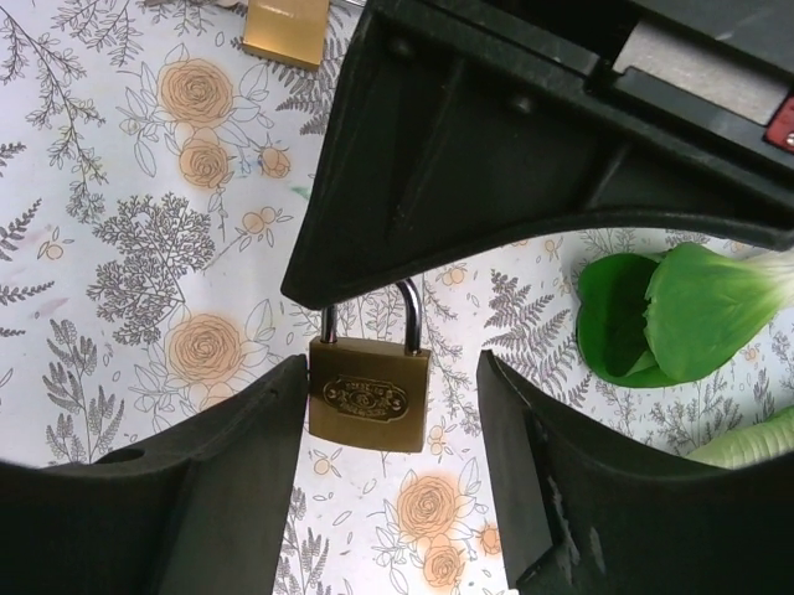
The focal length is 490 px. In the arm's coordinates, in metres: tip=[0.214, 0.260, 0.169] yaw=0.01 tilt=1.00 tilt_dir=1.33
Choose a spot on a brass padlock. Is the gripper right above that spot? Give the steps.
Brass padlock: at (367, 383)
Going straight down, the gripper lands at: (392, 365)
Offset right in the picture ≈ -0.009 m
Offset up in the picture ≈ -0.005 m
Picture right, in the arm's axes = (cos(yaw), sin(yaw)) = (cos(0.01), sin(0.01)) = (1.000, 0.010)
Picture up, in the arm's axes = (-sin(yaw), cos(yaw)) = (-0.010, 1.000)
Move = offset right * picture right + offset up * picture up = -0.009 * (1.000, 0.010) + (-0.005) * (-0.010, 1.000) = (-0.009, -0.005) m
Goal = tip + move = (0.214, 0.260) + (-0.009, -0.005) = (0.205, 0.255) m
Length of the move = sqrt((-0.009)^2 + (-0.005)^2) = 0.010 m
Lined up (within 0.02 m)? 0.010 < 0.02, so yes
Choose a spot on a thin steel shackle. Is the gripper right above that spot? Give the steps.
Thin steel shackle: at (406, 285)
Going straight down, the gripper lands at: (392, 365)
Offset right in the picture ≈ 0.000 m
Offset up in the picture ≈ 0.024 m
Picture right, in the arm's axes = (cos(yaw), sin(yaw)) = (cos(0.01), sin(0.01)) = (1.000, 0.010)
Picture up, in the arm's axes = (-sin(yaw), cos(yaw)) = (-0.010, 1.000)
Move = offset right * picture right + offset up * picture up = 0.000 * (1.000, 0.010) + 0.024 * (-0.010, 1.000) = (0.000, 0.024) m
Goal = tip + move = (0.214, 0.260) + (0.000, 0.024) = (0.214, 0.284) m
Length of the move = sqrt(0.000^2 + 0.024^2) = 0.024 m
Lined up (within 0.02 m)? 0.024 >= 0.02, so no
